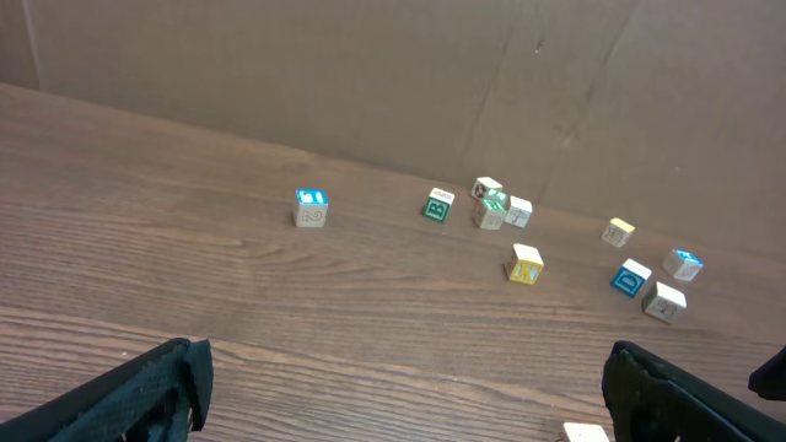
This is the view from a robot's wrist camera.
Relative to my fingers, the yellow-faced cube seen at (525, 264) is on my right.
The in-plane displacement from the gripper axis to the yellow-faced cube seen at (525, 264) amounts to 14.1 cm right and 16.0 cm down.
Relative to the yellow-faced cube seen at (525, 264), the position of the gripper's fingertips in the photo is lower.
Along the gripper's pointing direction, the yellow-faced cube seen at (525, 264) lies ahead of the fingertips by 29.8 cm.
